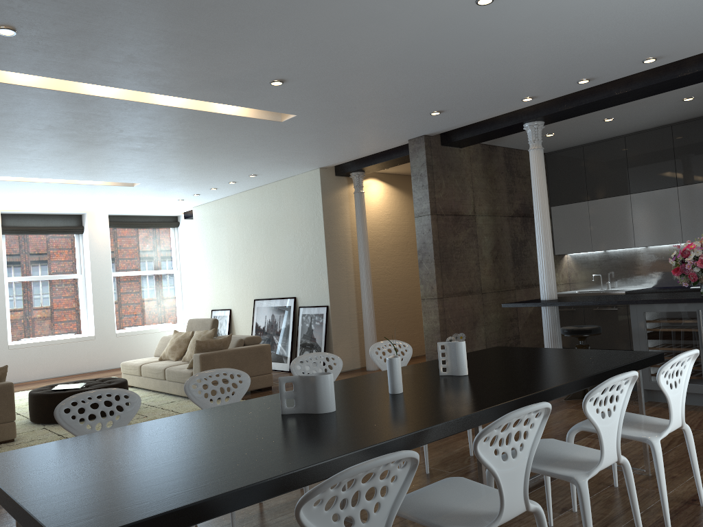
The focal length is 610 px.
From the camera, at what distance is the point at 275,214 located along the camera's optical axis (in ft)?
32.0

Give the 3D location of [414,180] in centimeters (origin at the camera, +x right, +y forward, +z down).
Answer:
(77, 747, -102)

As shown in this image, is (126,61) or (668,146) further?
(668,146)

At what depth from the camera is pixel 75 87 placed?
4.94 meters

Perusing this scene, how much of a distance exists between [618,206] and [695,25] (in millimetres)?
4052

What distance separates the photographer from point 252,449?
2148 mm

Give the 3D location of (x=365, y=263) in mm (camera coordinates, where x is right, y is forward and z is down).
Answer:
(205, 8865, -5)

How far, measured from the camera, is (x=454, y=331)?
7419mm

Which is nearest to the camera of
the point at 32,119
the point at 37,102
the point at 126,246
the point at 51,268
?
the point at 37,102

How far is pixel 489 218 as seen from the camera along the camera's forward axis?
805cm

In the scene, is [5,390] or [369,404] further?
[5,390]

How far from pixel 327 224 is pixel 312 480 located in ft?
23.3

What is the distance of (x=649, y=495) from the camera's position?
10.9 ft

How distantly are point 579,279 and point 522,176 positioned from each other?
6.12 ft

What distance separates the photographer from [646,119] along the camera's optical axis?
7398 mm

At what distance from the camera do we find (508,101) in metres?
6.18

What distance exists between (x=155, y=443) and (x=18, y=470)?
18.2 inches

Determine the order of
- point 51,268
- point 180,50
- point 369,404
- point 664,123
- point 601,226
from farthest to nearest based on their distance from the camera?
point 51,268
point 601,226
point 664,123
point 180,50
point 369,404

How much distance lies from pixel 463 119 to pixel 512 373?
13.4 ft

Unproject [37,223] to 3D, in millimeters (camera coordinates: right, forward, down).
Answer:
(-5775, 11194, -738)

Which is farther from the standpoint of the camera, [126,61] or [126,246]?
[126,246]

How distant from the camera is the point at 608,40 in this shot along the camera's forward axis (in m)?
4.69

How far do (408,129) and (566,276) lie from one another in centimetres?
384
